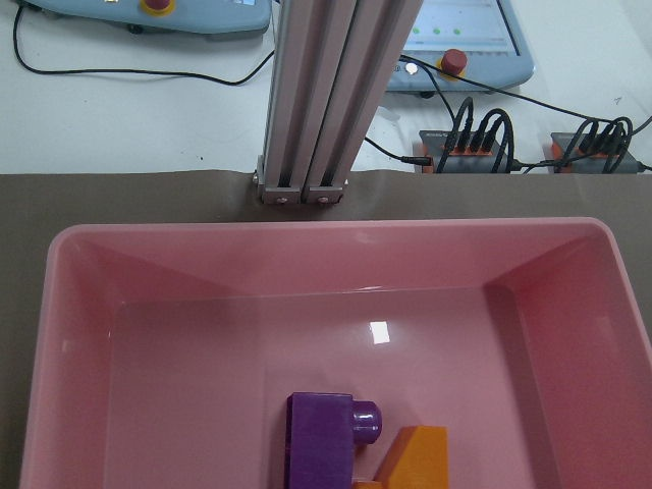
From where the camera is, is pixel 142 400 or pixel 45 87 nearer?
pixel 142 400

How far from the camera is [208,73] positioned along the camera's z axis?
54.7 centimetres

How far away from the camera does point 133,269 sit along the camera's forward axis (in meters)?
0.280

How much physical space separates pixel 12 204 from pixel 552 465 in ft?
1.400

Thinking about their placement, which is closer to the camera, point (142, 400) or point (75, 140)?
point (142, 400)

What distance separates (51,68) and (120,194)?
0.264 meters

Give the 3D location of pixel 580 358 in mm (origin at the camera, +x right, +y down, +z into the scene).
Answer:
(170, 74, 318)

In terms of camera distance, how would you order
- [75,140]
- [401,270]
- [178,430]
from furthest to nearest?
[75,140] > [401,270] > [178,430]

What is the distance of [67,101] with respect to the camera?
50.1 centimetres

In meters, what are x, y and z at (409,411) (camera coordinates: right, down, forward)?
(0.057, 0.114, 0.330)

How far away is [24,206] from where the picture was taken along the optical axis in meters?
0.339

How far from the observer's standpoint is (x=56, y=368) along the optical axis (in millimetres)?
224

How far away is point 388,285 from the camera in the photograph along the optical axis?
35.5 centimetres

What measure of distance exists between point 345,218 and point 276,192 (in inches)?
2.44

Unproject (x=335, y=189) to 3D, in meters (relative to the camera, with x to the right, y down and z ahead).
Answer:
(0.007, -0.044, 0.362)

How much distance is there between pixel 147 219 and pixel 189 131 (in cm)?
19.4

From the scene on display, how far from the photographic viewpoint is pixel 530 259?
34.1cm

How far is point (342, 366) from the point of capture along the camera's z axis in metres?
0.334

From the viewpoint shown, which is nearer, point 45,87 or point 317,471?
point 317,471

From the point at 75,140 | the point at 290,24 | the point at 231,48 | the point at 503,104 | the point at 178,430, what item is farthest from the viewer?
the point at 503,104

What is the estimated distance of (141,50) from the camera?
0.542 m

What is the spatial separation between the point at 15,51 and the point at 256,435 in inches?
19.26

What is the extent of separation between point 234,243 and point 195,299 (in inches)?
3.41
